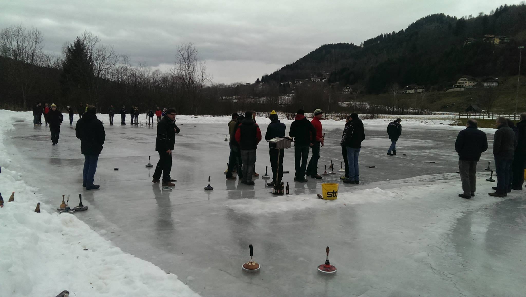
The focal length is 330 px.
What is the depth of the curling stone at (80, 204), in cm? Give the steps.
Opposite edges: (80, 193), (80, 211)
True size ≈ 34.1 cm
Size in pixels = 211 - 193 = 18 px
Depth = focal length × true size / size in pixels = 330 × 34.1 / 18 = 625.2 cm
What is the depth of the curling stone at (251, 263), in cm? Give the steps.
Opposite edges: (248, 244), (258, 270)
True size ≈ 35.0 cm
Size in pixels = √((258 - 248)² + (270 - 244)²) = 28 px
Depth = focal length × true size / size in pixels = 330 × 35.0 / 28 = 412.5 cm
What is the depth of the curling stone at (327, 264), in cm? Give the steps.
Opposite edges: (327, 246), (327, 273)
True size ≈ 35.0 cm
Size in pixels = 273 - 246 = 27 px
Depth = focal length × true size / size in pixels = 330 × 35.0 / 27 = 427.8 cm
